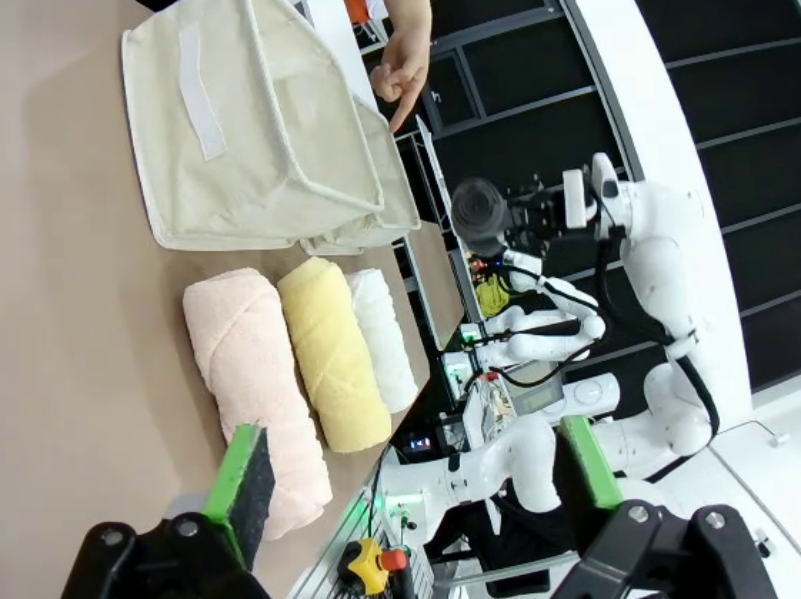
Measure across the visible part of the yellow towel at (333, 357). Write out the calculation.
Real size ≈ 21.6 cm
Opposite edges: (303, 263), (362, 448)
Size in the image = sqrt((362 - 303)^2 + (448 - 263)^2) = 194 px
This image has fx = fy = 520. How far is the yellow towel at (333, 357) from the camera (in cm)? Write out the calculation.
Distance from the camera = focal length * real size / size in the image = 520 * 21.6 / 194 = 57.9 cm
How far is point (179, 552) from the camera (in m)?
0.089
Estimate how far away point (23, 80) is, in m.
0.268
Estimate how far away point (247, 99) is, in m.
0.365
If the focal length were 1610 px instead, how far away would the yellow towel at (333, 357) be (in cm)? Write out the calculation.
Distance from the camera = focal length * real size / size in the image = 1610 * 21.6 / 194 = 179.3 cm
